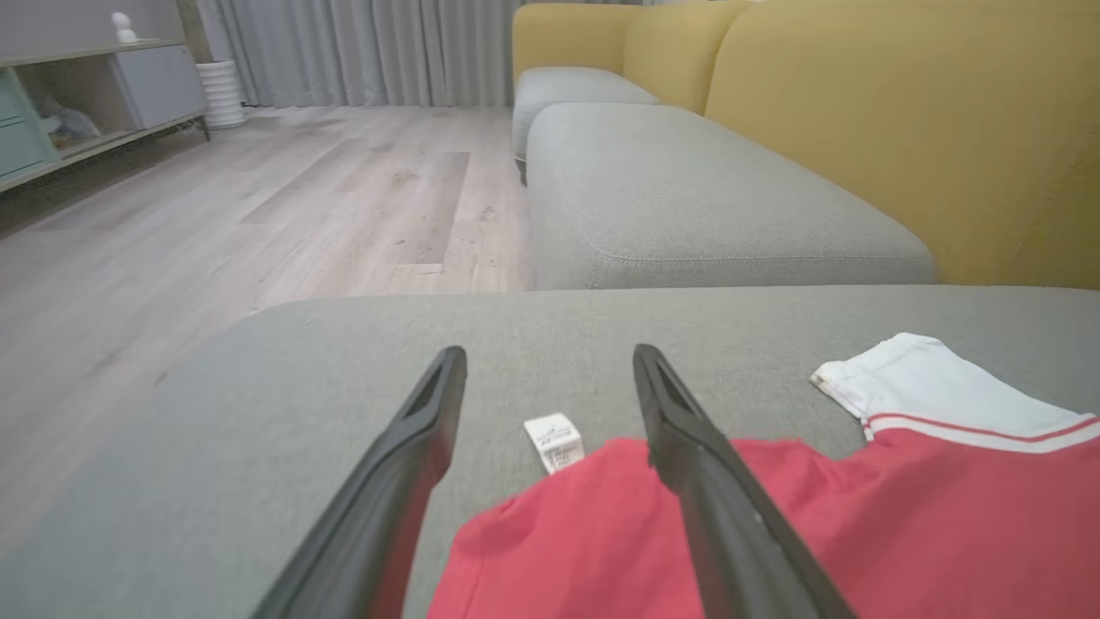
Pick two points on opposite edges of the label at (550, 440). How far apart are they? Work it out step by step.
Actual span: about 2.6 cm
Edge pixels: (536, 448), (575, 429)
Span in the image = sqrt((575 - 536)^2 + (448 - 429)^2) = 43 px
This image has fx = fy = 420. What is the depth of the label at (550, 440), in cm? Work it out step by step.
Depth = focal length * actual span / span in the image = 420 * 2.6 / 43 = 25.4 cm
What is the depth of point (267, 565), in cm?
19.3
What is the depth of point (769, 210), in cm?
62.3
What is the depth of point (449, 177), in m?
1.813
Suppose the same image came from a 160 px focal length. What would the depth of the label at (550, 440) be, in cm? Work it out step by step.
Depth = focal length * actual span / span in the image = 160 * 2.6 / 43 = 9.7 cm
